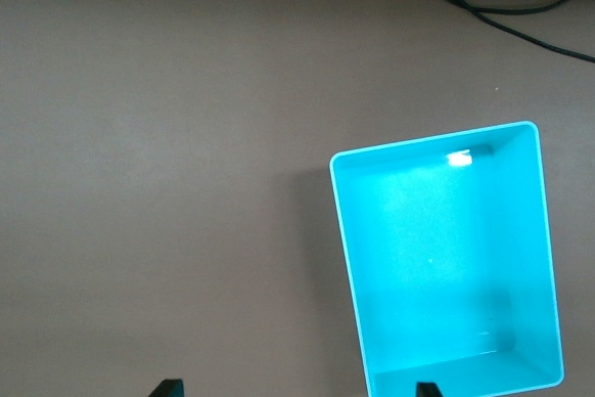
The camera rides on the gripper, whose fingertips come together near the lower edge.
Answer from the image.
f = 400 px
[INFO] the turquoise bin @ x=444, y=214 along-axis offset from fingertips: 39.6 cm
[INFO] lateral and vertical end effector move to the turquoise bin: Right: 17.5 cm; up: 6.0 cm
